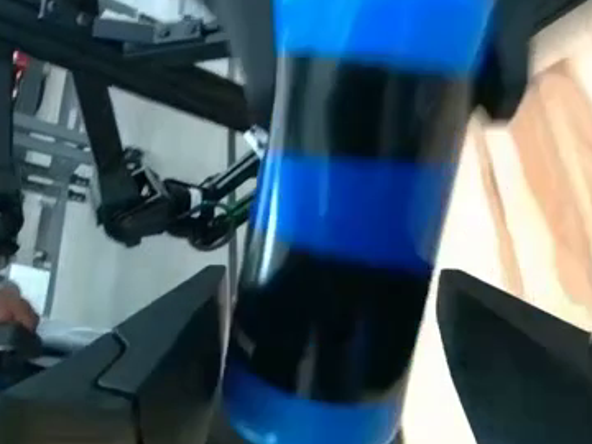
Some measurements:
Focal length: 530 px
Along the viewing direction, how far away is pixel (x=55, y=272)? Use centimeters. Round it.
318 centimeters
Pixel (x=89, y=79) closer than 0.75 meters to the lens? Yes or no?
yes
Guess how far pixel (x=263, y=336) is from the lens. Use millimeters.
91 millimeters
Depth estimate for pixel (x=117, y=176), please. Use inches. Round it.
23 inches
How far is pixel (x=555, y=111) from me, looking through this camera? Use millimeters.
362 millimeters
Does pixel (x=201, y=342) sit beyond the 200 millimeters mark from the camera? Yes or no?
no
